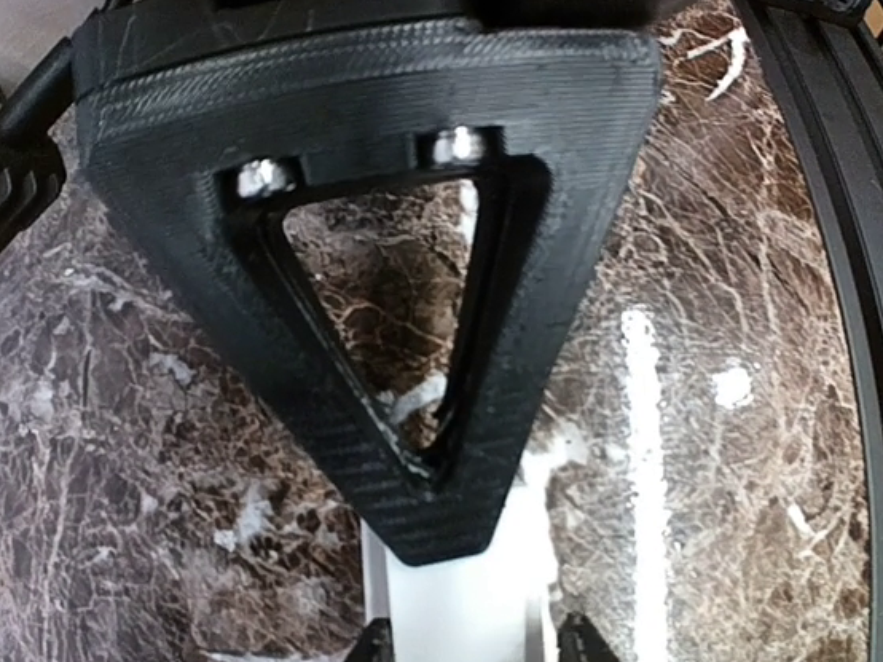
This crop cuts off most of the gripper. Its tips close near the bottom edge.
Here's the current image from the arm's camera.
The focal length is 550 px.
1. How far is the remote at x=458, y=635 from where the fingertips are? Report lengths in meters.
0.004 m.
